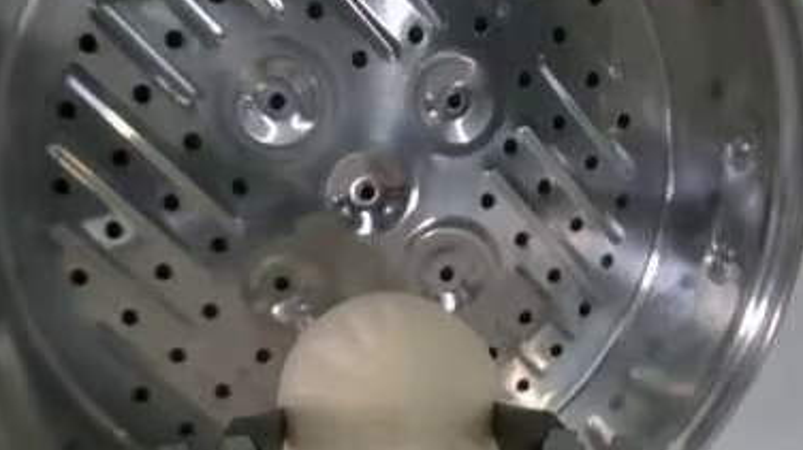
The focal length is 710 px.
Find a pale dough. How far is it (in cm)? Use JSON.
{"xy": [391, 391], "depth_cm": 22.5}
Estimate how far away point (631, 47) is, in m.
0.300
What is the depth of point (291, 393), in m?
0.232
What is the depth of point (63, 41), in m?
0.247
